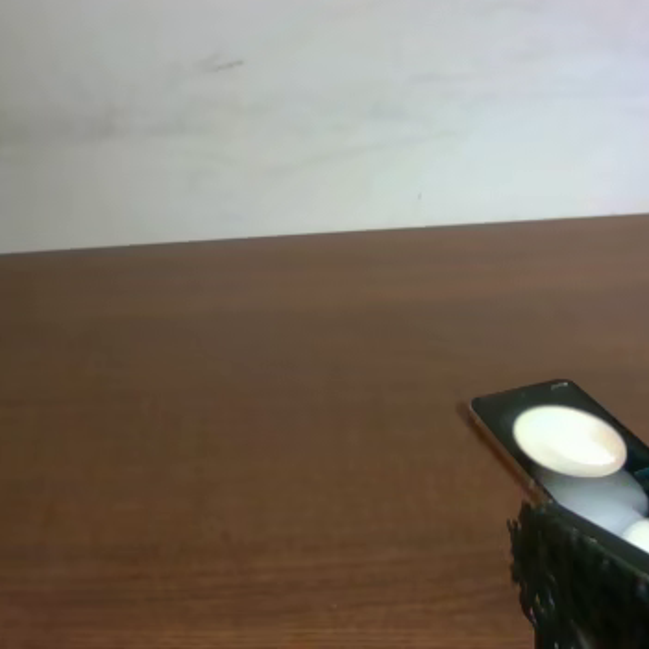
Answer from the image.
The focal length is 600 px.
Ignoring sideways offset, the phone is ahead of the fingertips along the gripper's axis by 0.174 meters.
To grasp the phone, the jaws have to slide right.
